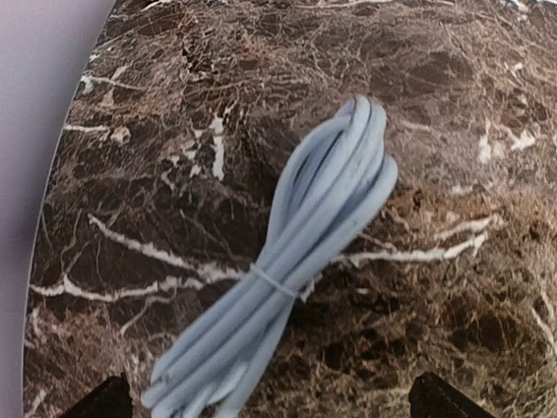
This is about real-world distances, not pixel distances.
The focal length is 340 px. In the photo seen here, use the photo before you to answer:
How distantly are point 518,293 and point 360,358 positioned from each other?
8.9cm

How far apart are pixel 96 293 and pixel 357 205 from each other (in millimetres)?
155

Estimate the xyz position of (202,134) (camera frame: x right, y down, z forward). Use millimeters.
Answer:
(-44, -44, 189)

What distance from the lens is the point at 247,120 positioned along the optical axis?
187 millimetres

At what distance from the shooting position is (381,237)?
159mm

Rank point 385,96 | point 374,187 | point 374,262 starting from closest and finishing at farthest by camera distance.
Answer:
point 374,187 → point 374,262 → point 385,96

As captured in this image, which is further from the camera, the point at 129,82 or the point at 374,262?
the point at 129,82

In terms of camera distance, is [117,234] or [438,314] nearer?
[438,314]

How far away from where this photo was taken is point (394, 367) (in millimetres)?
143

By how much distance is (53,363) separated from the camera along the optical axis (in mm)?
170

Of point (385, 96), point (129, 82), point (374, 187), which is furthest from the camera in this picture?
point (129, 82)

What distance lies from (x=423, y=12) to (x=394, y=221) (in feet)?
0.488

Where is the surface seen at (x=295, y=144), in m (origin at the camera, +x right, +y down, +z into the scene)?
(0.009, -0.035, 0.178)

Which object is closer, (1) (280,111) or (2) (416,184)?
(2) (416,184)

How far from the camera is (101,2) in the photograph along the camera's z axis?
0.271 m

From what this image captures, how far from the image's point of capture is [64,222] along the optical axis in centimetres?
19.3

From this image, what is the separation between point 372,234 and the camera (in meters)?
0.160

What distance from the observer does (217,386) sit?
12.7 cm

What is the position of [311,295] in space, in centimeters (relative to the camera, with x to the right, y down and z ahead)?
(1.6, 4.1, 15.8)

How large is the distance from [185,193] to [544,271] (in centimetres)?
20.2

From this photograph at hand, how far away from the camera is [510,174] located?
155mm

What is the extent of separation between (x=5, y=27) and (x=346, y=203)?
0.937 ft

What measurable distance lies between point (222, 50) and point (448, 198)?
163mm
